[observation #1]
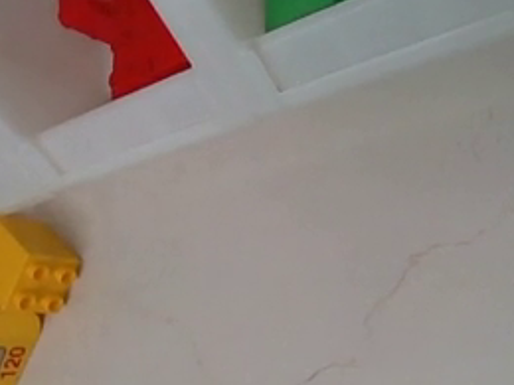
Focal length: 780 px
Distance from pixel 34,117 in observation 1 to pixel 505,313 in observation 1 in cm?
That's roughly 21.8 cm.
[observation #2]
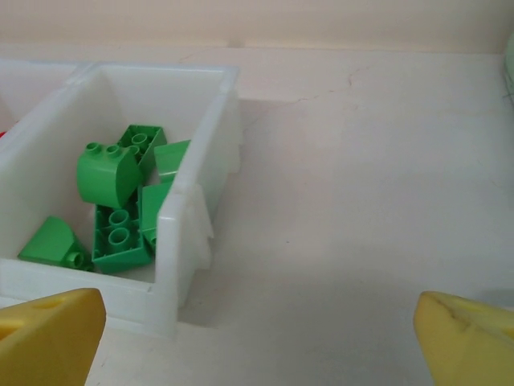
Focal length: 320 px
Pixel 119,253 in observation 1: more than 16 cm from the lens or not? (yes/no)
yes
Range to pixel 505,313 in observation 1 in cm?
Pixel 505,313 in observation 1 sits about 24.9 cm away.
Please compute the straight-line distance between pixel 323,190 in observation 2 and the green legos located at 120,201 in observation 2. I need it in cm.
Estimated: 15.1 cm.
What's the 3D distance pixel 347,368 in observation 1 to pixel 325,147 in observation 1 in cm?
8.6 cm or so.
